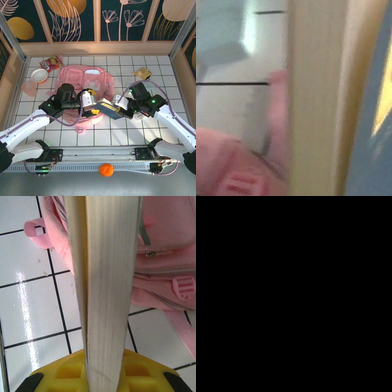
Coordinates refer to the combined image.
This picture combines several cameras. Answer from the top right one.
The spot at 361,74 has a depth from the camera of 8.6 centimeters.
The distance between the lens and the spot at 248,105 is 39.9 centimeters.
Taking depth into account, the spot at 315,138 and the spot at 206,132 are 28.9 centimeters apart.
